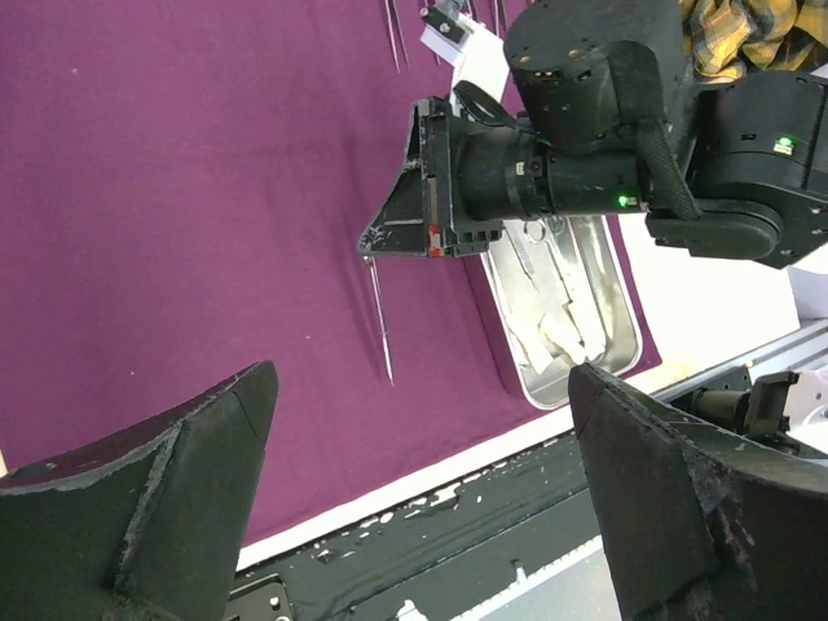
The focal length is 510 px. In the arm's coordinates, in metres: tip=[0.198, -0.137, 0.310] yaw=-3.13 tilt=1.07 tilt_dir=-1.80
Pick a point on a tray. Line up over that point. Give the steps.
Tray: at (567, 252)
Where the gripper would land: (286, 383)
Gap right in the picture ~ 0.295 m
Gap up in the picture ~ 0.142 m
Picture right, in the arm's axes = (cos(yaw), sin(yaw)) = (cos(-3.13), sin(-3.13)) = (-1.000, -0.012)
Picture up, in the arm's axes = (-sin(yaw), cos(yaw)) = (0.012, -1.000)
Move = gap right * picture right + gap up * picture up = 0.295 * (-1.000, -0.012) + 0.142 * (0.012, -1.000) = (-0.293, -0.146) m
New position = tip + move = (0.198, -0.137) + (-0.293, -0.146) = (-0.095, -0.283) m
Length of the move = sqrt((-0.293)**2 + (-0.146)**2) = 0.327 m
Already lined up (within 0.02 m)? 0.327 >= 0.02, so no
